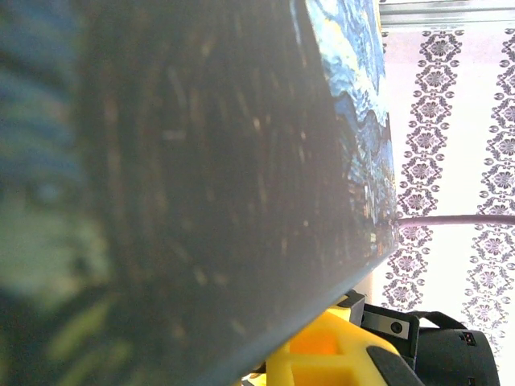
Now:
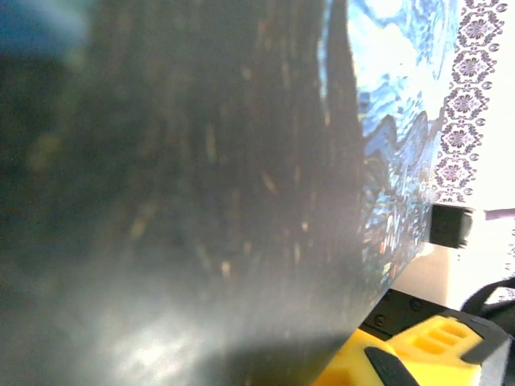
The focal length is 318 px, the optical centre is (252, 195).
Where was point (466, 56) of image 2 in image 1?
[426, 99]
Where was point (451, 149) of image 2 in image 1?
[415, 180]
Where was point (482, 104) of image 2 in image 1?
[441, 141]
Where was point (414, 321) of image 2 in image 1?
hidden
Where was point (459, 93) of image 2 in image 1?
[422, 131]
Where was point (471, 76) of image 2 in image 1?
[431, 116]
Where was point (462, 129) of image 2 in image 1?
[424, 163]
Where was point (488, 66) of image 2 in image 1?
[445, 108]
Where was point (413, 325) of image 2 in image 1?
hidden
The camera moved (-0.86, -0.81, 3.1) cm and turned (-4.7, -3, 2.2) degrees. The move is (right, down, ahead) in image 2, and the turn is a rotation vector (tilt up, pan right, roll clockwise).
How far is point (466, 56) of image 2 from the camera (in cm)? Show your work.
Same point in image 1: (426, 99)
Lens distortion: small
With the camera's turn undone = (426, 99) rotated by (4.7, 3, -2.2) degrees = (449, 59)
Disparity in x = 449 - 466 = -17 px
Pixels from centre = 449 - 252 = 197 px
Depth = (focal length × move right - pixels from centre × move ahead) / disparity = (318 × (-0.86) - 197 × 3.1) / (-17) = (-273.48 - 610.7) / (-17) = -884.18 / (-17) = 52.0 cm
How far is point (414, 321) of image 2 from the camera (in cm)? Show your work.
Same point in image 1: hidden, so can't triangulate
Depth ≈ 16.3 cm
